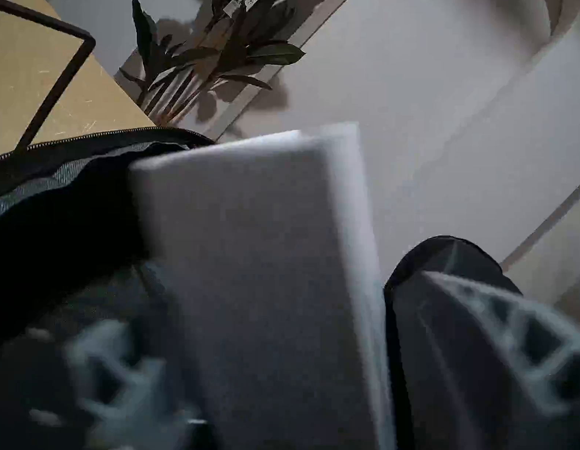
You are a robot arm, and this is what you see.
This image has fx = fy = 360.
The actual distance between the spot at (x=529, y=289) and the spot at (x=227, y=137) is close to 1.65 meters.
The spot at (x=295, y=22) lies at roughly 1.34 meters from the camera.
Along the camera's viewing axis, the spot at (x=529, y=289) is 1.59 meters out.
The depth at the spot at (x=113, y=102) is 0.47 meters.
The estimated distance from the spot at (x=295, y=22) to the spot at (x=478, y=186) is 1.01 meters.
The photo places the spot at (x=227, y=137) at a depth of 1.72 meters.
